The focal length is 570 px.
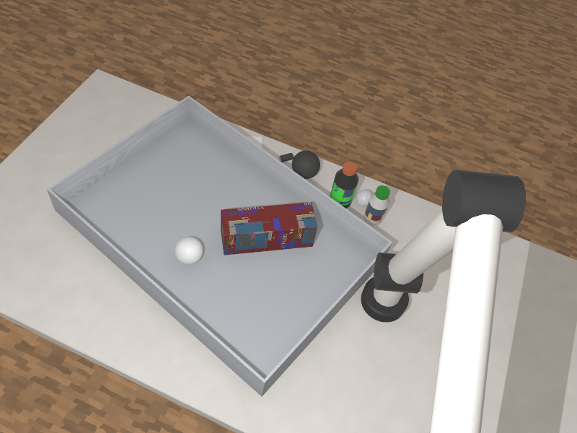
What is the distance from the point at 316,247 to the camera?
1237 millimetres

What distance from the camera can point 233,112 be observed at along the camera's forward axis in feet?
7.977

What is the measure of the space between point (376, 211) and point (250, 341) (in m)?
0.396

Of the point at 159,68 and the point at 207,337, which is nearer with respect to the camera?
the point at 207,337

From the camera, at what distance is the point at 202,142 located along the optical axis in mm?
1379

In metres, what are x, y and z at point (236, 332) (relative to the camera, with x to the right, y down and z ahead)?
(-0.102, 0.225, 1.106)

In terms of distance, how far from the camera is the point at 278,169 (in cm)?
128.9

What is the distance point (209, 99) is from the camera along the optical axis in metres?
2.462

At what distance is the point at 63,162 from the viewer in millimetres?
1304

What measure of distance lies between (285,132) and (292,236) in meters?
1.272

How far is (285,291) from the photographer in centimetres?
116.9

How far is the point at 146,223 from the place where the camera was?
1.229 metres

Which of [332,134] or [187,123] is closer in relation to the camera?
[187,123]

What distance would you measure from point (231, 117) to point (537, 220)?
1313 millimetres

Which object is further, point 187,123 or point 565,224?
point 565,224

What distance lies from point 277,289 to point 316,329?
5.39 inches

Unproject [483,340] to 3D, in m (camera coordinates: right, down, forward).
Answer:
(0.222, 0.141, 0.647)
